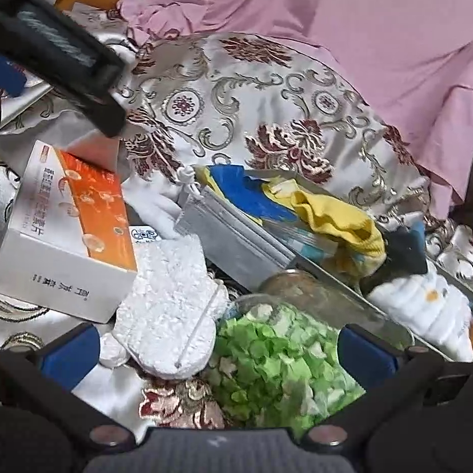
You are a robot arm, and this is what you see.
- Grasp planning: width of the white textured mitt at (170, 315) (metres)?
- 0.055 metres.
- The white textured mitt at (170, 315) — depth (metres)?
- 0.196 metres.
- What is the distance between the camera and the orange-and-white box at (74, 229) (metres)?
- 0.196 metres.
